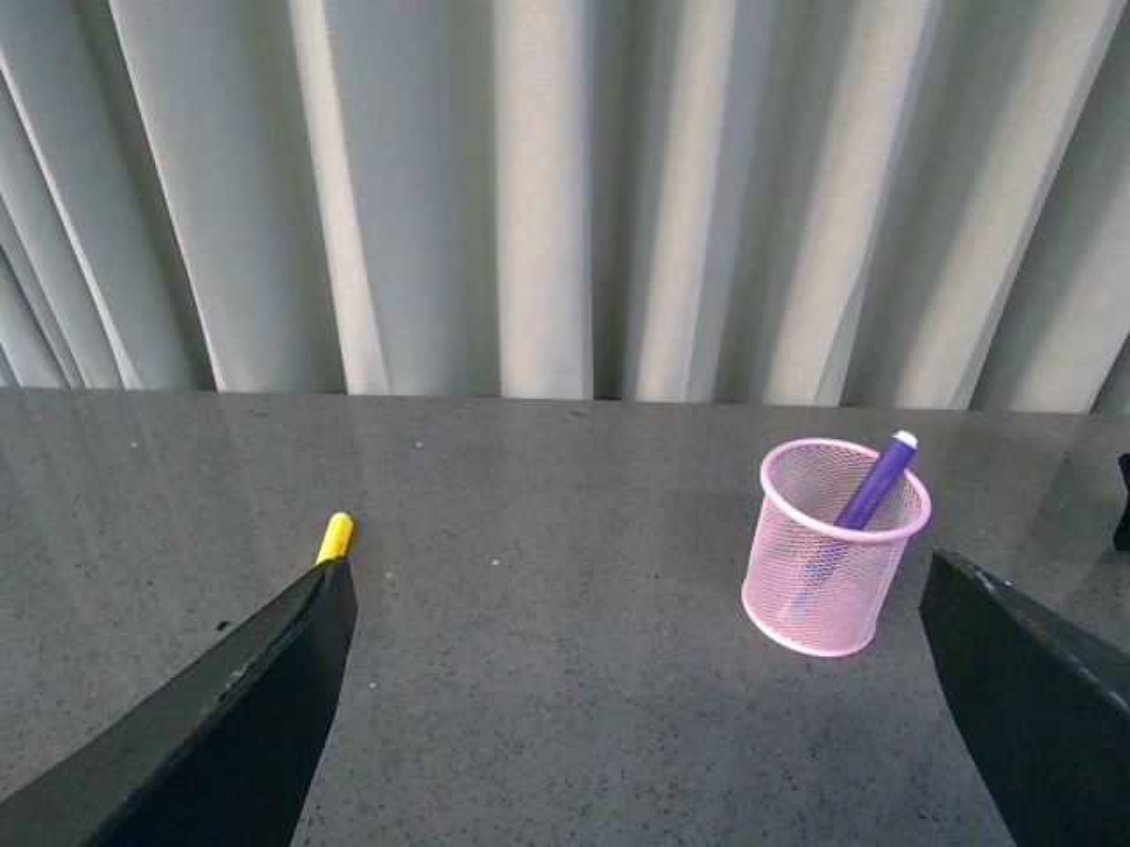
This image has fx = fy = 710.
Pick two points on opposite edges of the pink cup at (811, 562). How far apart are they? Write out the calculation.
True size ≈ 12.4 cm
Endpoints: (776, 640), (864, 449)
Apparent size = √((864 − 776)² + (640 − 449)²) = 210 px
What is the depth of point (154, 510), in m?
0.51
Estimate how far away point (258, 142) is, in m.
0.56
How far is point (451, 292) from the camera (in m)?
0.64
